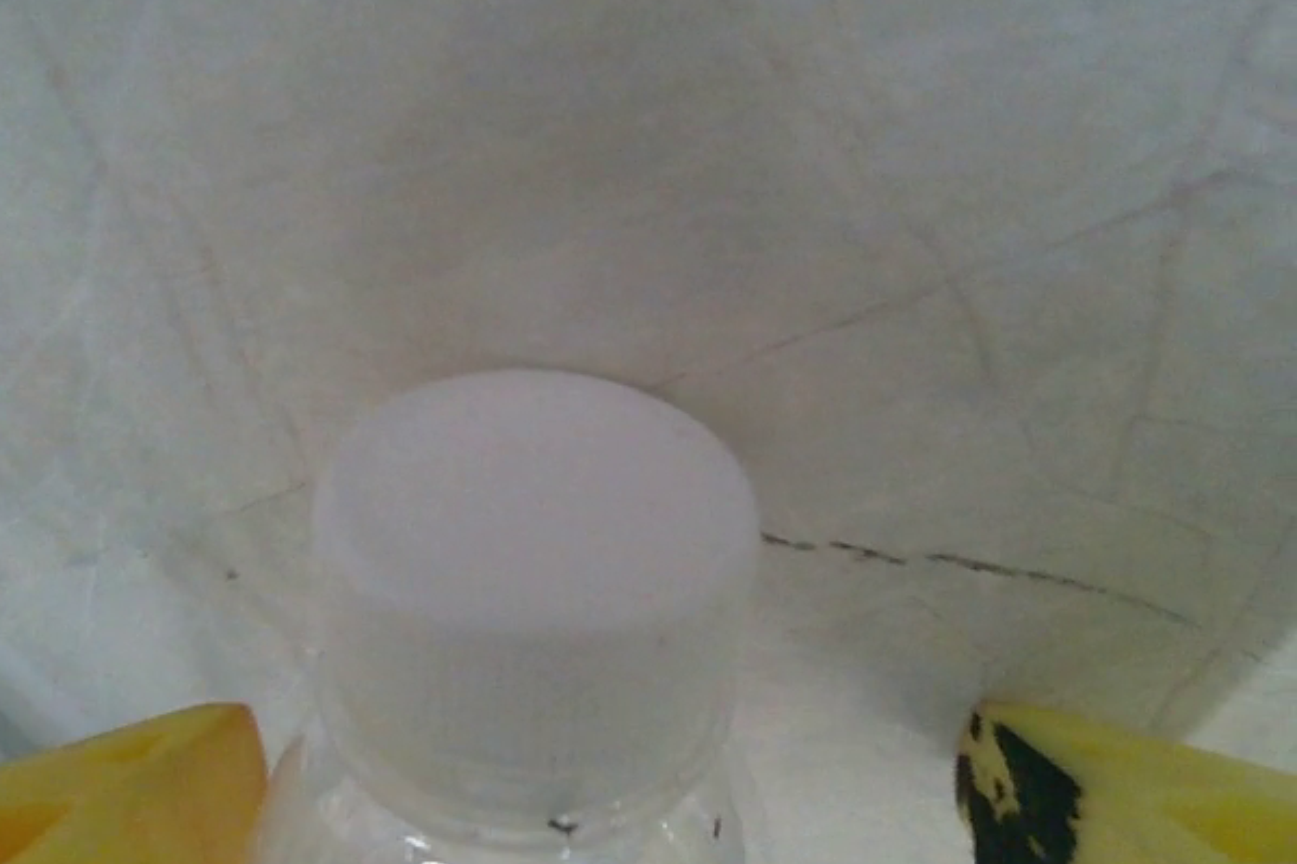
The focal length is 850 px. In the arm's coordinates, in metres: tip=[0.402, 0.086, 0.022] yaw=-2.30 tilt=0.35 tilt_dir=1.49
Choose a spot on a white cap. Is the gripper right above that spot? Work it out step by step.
White cap: pixel (540, 538)
Spot straight below the gripper: (607, 743)
Gap right in the image ≈ -0.005 m
Gap up in the image ≈ 0.031 m
Image right, in the arm's axes = (cos(yaw), sin(yaw)) = (cos(-2.30), sin(-2.30)) = (-0.666, -0.746)
Image up, in the arm's axes = (-sin(yaw), cos(yaw)) = (0.746, -0.666)
Move = gap right * image right + gap up * image up = -0.005 * (-0.666, -0.746) + 0.031 * (0.746, -0.666) = (0.026, -0.017) m
Target = tip + move = (0.402, 0.086) + (0.026, -0.017) = (0.428, 0.069) m
Length of the move = sqrt(0.026^2 + (-0.017)^2) = 0.031 m
Lined up (within 0.02 m)? 0.031 >= 0.02, so no
